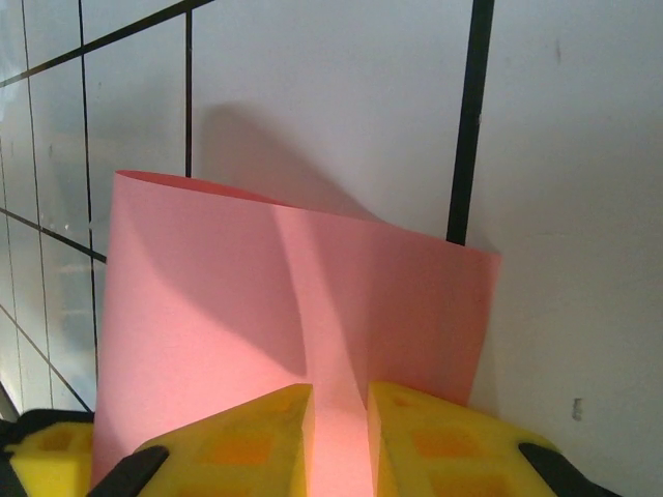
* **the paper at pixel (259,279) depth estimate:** 0.10 m
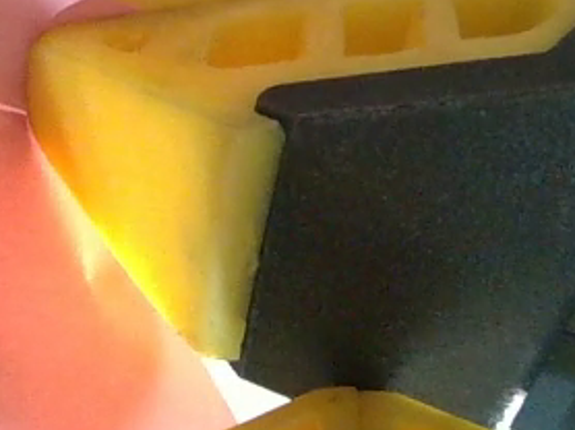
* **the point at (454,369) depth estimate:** 0.09 m
